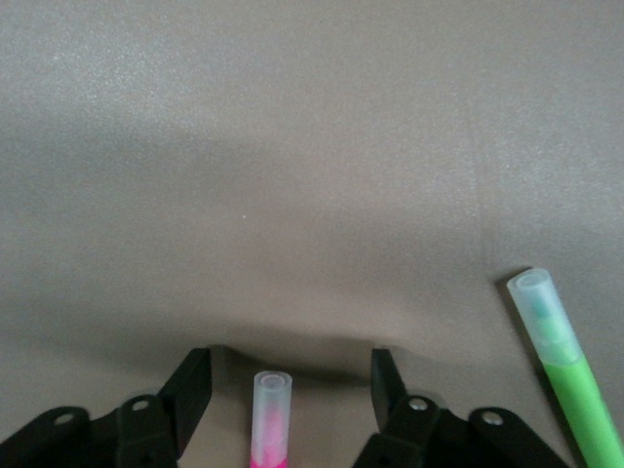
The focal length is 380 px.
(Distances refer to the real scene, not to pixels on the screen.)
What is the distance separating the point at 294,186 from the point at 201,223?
4.0 cm

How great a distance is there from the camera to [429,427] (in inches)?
4.00

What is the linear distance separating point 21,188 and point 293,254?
11.0 cm

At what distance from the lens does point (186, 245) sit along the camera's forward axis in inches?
5.93

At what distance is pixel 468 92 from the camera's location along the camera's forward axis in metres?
0.137

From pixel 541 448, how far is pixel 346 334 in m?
0.078

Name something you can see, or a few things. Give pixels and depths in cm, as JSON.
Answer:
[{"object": "green marker", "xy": [570, 375], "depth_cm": 14.8}]

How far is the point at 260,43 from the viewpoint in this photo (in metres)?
0.136

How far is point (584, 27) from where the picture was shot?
132 millimetres

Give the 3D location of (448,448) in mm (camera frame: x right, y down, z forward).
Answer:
(36, 57, 102)

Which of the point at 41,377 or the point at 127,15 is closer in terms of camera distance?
the point at 127,15

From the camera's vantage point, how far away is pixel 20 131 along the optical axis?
14.4cm

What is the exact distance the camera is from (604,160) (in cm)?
14.1

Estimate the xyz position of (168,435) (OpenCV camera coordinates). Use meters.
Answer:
(-0.036, 0.049, 0.093)

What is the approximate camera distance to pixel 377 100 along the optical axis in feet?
0.454

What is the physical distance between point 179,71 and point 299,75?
0.044 meters

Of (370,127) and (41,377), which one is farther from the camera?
(41,377)
